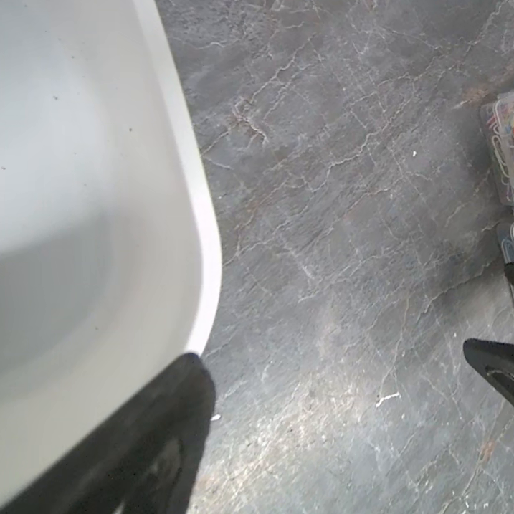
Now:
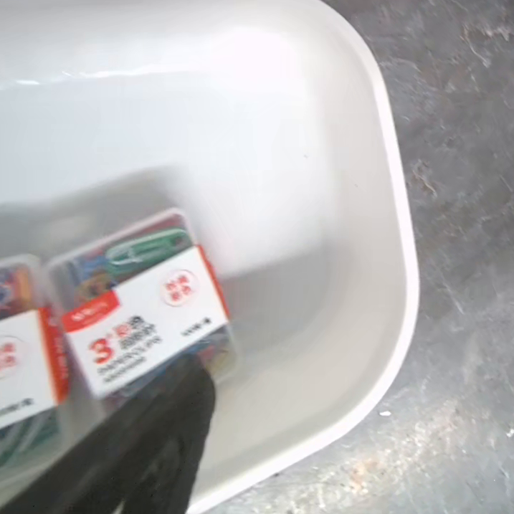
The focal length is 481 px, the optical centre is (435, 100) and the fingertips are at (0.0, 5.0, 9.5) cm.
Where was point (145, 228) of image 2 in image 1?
out of view
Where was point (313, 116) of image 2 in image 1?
[62, 40]
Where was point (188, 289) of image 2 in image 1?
out of view
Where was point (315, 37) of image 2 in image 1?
out of view
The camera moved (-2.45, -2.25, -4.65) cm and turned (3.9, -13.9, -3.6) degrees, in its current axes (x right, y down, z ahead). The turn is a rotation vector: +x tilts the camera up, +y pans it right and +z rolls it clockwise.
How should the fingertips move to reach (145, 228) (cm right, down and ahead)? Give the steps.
In image 1: out of view, so can't triangulate
Depth by eye ≈ 19.5 cm
Right of the camera ≈ -11.8 cm
Down from the camera ≈ 4.8 cm
From the fingertips = (right, down, depth) - fingertips = (-11.8, 4.8, 19.5) - (0.0, 5.0, 9.5) = (-11.8, -0.2, 10.0) cm
Between the fingers? no
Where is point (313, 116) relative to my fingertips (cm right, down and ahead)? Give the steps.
In image 1: (62, 40)
Lens distortion: small
With the camera's turn undone = (62, 40) rotated by (-3.9, 13.9, 3.6) degrees = (226, 62)
Shift in x = 226 - 313 = -87 px
Pixels from centre = 226 - 435 = -209 px
Depth = (focal length × move right - pixels from centre × move ahead) / shift = (481 × (-2.45) - (-209) × (-4.65)) / (-87) = (-1178.45 - 971.85) / (-87) = -2150.3 / (-87) = 24.7 cm
Right of the camera = (x - centre x) × depth / focal length = (313 - 435) × 24.7 / 481 = -6.3 cm
Down from the camera = (y - centre y) × depth / focal length = (116 - 100) × 24.7 / 481 = 0.8 cm
From the fingertips = (right, down, depth) - fingertips = (-6.3, 0.8, 24.7) - (0.0, 5.0, 9.5) = (-6.3, -4.2, 15.2) cm
Between the fingers? no
